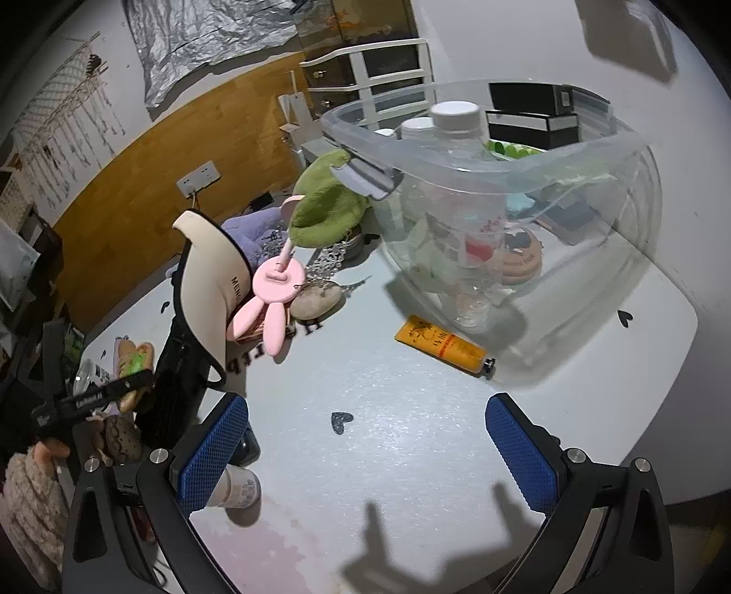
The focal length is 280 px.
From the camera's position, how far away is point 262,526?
0.703ft

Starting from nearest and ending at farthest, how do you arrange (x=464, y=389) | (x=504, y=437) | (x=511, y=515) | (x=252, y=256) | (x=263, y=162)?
(x=504, y=437)
(x=511, y=515)
(x=464, y=389)
(x=252, y=256)
(x=263, y=162)

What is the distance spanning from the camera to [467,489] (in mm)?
203

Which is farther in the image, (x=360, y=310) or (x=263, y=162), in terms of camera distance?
(x=263, y=162)

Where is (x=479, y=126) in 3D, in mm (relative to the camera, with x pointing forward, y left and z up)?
(137, -69, 117)

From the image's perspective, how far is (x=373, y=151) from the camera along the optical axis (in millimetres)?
172

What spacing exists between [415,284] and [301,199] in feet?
0.602

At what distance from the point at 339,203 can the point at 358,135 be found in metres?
0.170

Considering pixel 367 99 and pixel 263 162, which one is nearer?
pixel 367 99

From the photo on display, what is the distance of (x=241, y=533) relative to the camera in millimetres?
211

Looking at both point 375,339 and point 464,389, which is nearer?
point 464,389

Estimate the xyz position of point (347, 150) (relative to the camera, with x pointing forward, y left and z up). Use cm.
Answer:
(23.3, 1.9, 15.4)

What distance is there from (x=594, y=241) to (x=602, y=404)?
0.244 metres

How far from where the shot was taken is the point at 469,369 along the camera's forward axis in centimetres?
26.0

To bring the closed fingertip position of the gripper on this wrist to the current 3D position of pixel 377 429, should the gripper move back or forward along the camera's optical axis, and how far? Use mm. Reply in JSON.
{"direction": "forward", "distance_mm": 129}

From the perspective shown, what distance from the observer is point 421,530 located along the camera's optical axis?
0.626ft

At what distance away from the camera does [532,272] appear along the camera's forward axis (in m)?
0.289

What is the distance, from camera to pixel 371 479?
9.04 inches

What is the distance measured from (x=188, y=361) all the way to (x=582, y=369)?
0.474m

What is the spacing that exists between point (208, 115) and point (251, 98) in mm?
172

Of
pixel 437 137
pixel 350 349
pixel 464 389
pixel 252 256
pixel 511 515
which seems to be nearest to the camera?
pixel 437 137

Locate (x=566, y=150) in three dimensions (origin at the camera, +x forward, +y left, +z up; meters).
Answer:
(0.120, -0.124, 0.102)

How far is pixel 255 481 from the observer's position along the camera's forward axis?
240 millimetres

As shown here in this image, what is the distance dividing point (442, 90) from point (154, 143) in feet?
3.344

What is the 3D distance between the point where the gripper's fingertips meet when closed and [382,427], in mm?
149

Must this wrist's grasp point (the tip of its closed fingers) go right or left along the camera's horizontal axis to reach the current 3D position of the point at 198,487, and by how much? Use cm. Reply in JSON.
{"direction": "left", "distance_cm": 5.3}

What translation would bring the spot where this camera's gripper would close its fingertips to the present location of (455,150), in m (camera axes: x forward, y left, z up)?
(0.017, -0.053, 0.137)
